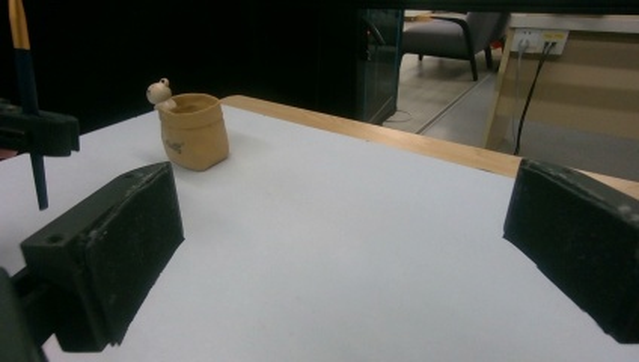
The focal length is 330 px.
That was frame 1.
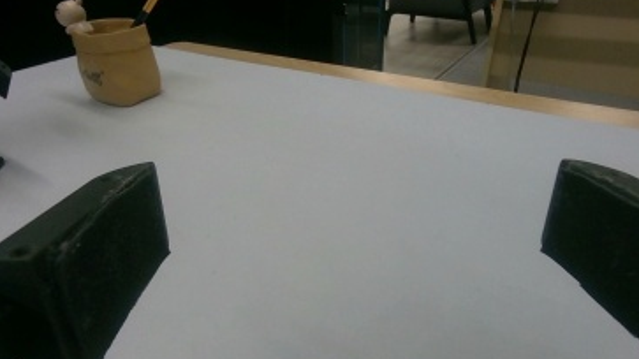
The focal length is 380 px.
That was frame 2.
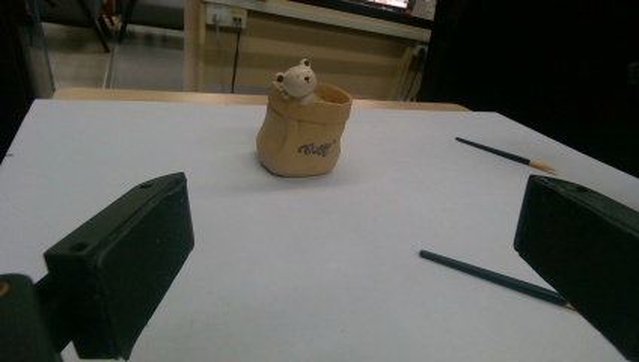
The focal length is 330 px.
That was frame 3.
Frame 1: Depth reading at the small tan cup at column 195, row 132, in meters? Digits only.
0.382
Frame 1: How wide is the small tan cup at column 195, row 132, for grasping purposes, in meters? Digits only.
0.076
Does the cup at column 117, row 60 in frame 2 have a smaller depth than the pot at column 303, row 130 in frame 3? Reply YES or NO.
NO
